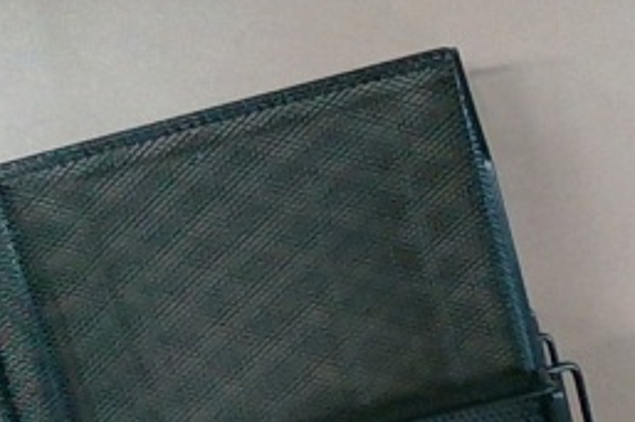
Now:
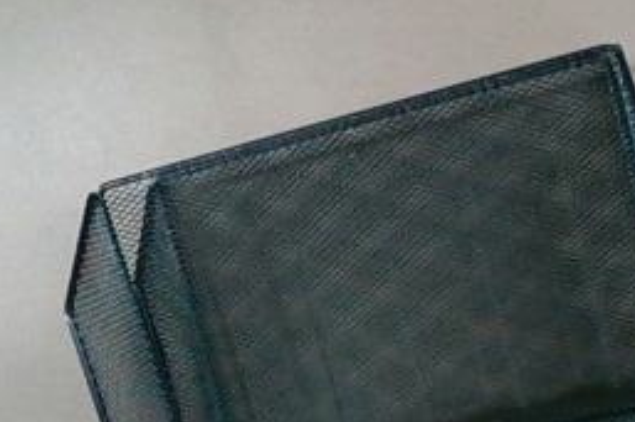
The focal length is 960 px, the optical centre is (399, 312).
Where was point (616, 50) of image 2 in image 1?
[453, 54]
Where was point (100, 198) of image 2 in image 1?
out of view
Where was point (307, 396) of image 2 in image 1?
[155, 398]
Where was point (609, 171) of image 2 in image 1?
[450, 172]
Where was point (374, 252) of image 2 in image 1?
[221, 253]
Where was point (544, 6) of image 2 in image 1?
[387, 9]
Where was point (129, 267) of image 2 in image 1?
out of view
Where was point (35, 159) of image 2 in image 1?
out of view
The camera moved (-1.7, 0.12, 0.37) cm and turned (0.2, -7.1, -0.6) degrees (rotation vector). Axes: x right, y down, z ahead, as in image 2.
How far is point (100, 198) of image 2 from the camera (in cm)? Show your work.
Same point in image 1: out of view, so can't triangulate
Depth by eye ≈ 43.3 cm
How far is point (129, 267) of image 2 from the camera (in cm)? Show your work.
Same point in image 1: out of view, so can't triangulate
Depth by eye ≈ 45.0 cm
